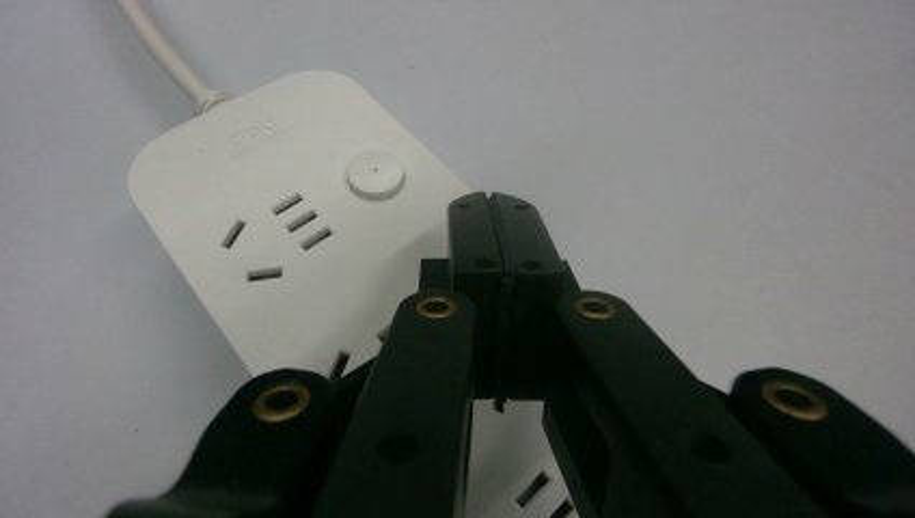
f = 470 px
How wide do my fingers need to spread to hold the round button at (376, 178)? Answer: 0.014 meters.
